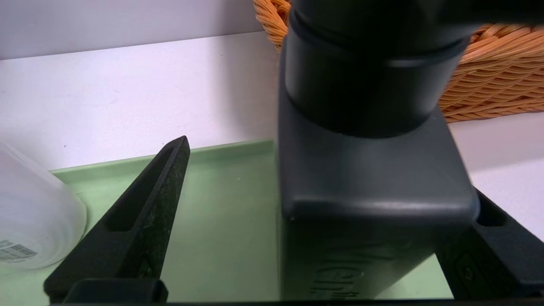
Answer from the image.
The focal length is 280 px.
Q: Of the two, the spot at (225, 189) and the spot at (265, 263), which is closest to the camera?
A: spot at (265, 263)
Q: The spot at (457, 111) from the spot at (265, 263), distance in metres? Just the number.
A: 0.161
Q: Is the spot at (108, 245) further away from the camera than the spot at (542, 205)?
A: no
